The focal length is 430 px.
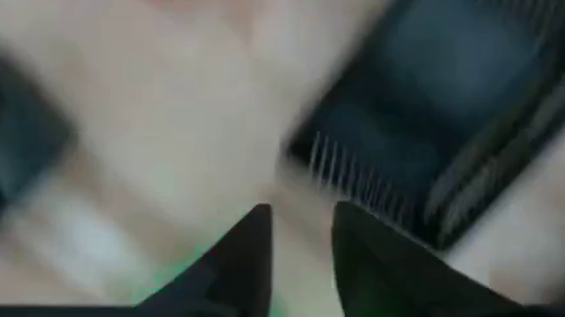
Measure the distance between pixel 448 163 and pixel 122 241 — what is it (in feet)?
0.805

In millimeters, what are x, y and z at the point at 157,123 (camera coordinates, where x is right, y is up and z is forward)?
(-89, 25, 297)

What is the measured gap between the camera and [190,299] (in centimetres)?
6.0

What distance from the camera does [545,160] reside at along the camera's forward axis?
0.285 metres

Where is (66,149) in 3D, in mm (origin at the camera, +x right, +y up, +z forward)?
(-159, 6, 303)

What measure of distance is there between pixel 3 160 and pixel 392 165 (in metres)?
0.285

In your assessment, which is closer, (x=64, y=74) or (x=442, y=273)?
(x=442, y=273)

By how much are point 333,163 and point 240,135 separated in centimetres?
6.7

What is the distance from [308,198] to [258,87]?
8.7cm

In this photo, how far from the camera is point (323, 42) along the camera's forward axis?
0.273 meters

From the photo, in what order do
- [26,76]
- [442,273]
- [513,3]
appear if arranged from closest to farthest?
[442,273] → [513,3] → [26,76]

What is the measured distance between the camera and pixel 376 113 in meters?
0.277

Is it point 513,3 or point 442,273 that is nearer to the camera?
point 442,273

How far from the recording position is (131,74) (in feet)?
0.942

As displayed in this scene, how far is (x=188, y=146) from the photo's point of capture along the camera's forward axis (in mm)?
300

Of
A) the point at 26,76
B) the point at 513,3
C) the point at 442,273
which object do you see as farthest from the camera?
the point at 26,76

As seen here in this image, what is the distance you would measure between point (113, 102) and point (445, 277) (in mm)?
275

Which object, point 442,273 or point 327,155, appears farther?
point 327,155

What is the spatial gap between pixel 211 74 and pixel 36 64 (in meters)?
0.127

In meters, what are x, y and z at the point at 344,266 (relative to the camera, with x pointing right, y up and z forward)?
(0.013, -0.024, 0.095)

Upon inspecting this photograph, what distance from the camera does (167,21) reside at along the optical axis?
0.275m

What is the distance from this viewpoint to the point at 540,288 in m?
0.312

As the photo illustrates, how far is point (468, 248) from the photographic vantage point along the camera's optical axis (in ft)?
1.011
